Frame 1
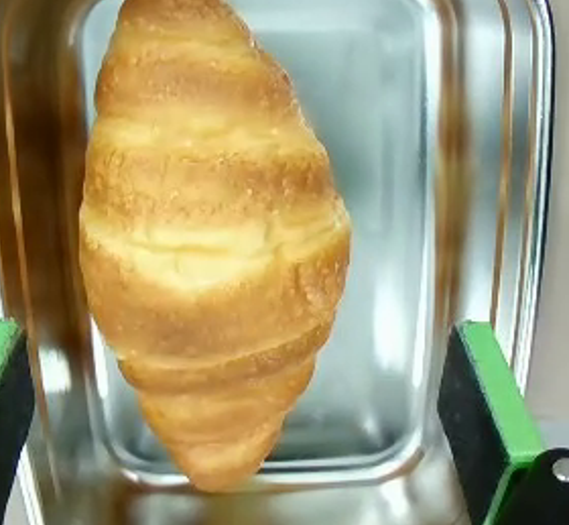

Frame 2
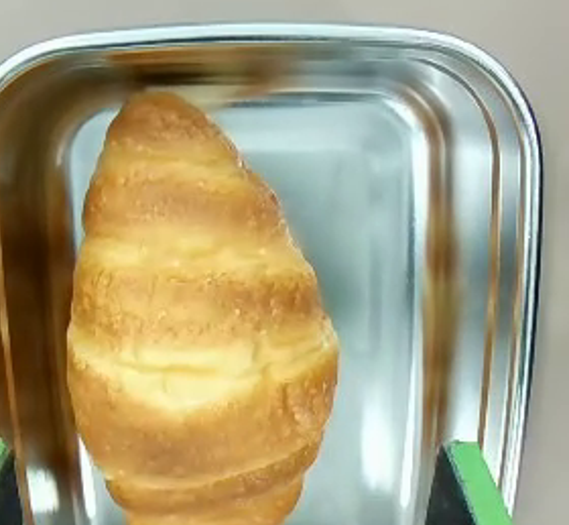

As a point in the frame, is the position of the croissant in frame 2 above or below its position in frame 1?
below
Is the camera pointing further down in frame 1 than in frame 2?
yes
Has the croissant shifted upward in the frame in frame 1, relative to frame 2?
yes
